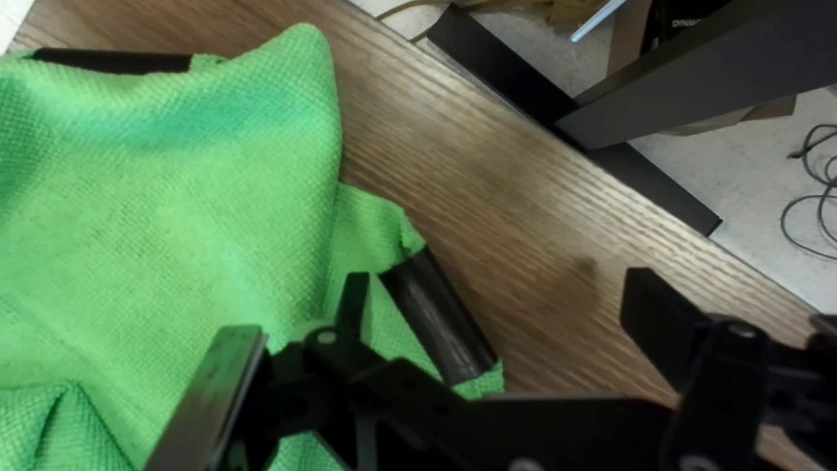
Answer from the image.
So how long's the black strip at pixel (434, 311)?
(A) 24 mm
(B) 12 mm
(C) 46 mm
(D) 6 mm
C
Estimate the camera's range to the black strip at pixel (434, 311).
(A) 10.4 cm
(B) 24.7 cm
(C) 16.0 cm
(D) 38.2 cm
C
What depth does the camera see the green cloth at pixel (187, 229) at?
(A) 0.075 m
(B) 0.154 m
B
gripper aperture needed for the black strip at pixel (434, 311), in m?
0.019 m
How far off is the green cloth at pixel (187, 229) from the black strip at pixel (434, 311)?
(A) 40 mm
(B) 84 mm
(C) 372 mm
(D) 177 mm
B
